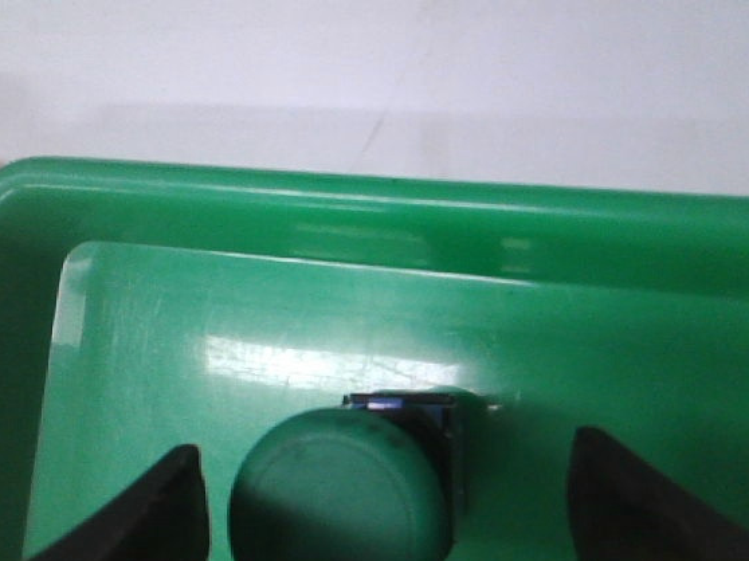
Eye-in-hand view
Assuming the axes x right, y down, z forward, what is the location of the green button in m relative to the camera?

(-0.007, 0.036, 0.111)

